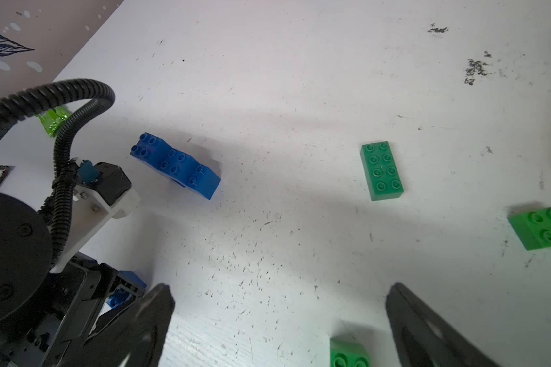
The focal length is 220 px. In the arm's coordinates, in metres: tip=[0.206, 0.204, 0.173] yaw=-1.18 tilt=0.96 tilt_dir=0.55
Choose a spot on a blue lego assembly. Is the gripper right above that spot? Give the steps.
Blue lego assembly: pixel (175, 164)
Spot straight below the gripper: (313, 294)
Gap right in the image ≈ -0.154 m
Gap up in the image ≈ 0.128 m
Image right, in the arm's axes = (cos(yaw), sin(yaw)) = (cos(-1.18), sin(-1.18)) = (0.381, -0.925)
Image up, in the arm's axes = (-sin(yaw), cos(yaw)) = (0.925, 0.381)
Move = gap right × image right + gap up × image up = -0.154 × (0.381, -0.925) + 0.128 × (0.925, 0.381) = (0.060, 0.191) m
Goal = tip + move = (0.206, 0.204) + (0.060, 0.191) = (0.266, 0.395) m
Length of the move = √(0.060² + 0.191²) = 0.200 m
Lined up (within 0.02 m)? 0.200 ≥ 0.02, so no
